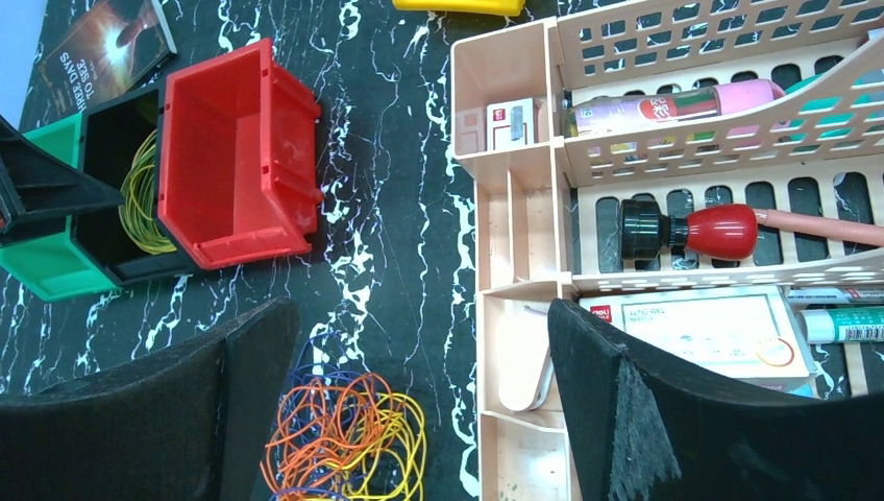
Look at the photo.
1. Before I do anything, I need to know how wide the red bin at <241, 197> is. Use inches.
5.3 inches.
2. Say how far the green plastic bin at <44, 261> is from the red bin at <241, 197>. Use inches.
8.3 inches.
